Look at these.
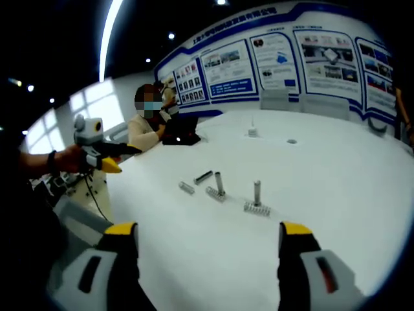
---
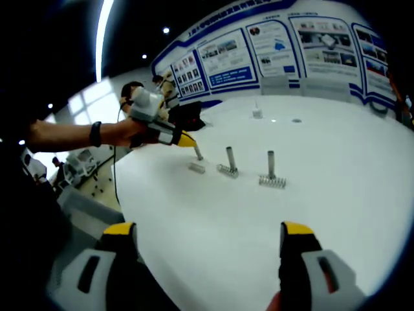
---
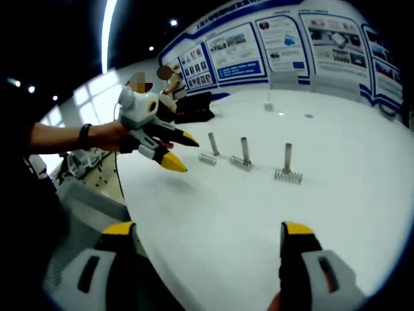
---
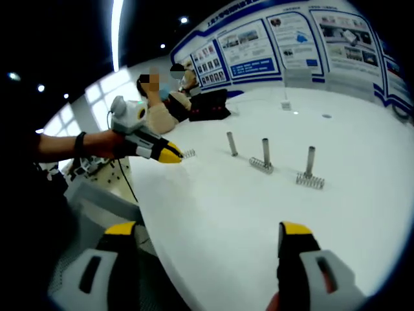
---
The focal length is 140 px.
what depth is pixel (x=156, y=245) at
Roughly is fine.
0.2 m

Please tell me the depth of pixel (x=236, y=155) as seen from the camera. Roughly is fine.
0.3 m

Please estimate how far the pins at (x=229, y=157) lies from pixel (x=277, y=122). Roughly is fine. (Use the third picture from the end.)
0.3 m

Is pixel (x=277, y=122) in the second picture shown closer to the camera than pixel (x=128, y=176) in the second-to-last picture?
no

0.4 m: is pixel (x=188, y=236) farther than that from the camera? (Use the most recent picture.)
no

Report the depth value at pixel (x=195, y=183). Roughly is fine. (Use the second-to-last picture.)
0.3 m

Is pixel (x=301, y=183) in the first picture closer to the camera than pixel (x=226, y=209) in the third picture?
no

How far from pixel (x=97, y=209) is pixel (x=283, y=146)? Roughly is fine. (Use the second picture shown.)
0.5 m

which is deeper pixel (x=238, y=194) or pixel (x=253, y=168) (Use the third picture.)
pixel (x=253, y=168)

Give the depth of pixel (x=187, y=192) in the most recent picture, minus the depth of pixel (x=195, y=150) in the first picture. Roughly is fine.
-0.3 m

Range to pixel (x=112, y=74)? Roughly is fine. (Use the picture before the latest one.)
2.8 m

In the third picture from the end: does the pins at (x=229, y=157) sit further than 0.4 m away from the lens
no

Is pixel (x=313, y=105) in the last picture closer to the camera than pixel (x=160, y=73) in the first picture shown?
yes

